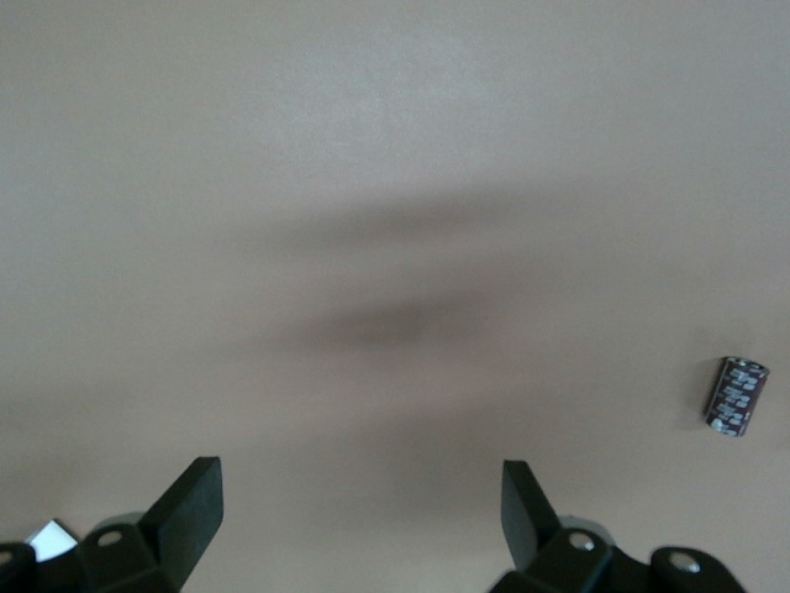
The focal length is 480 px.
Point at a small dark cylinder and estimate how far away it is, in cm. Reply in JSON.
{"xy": [737, 397], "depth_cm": 39.2}
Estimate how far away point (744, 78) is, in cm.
34.4
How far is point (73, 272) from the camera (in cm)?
38.8
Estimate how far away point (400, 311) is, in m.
0.396
